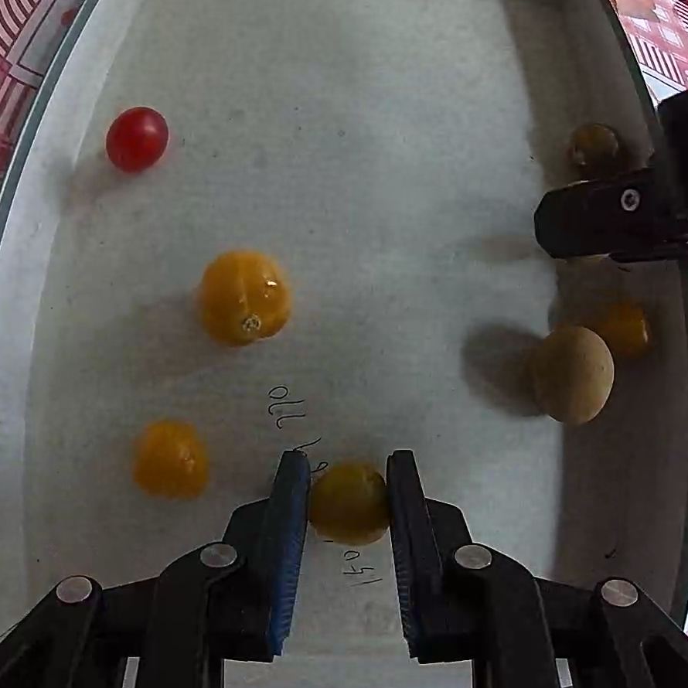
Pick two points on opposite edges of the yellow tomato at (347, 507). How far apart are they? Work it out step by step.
Real span ~ 2.1 cm
Endpoints: (343, 462), (351, 546)
Apparent span = sqrt((351 - 343)**2 + (546 - 462)**2) = 84 px
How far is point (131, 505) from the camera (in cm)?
12.4
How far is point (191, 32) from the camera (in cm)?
15.7
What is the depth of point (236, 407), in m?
0.13
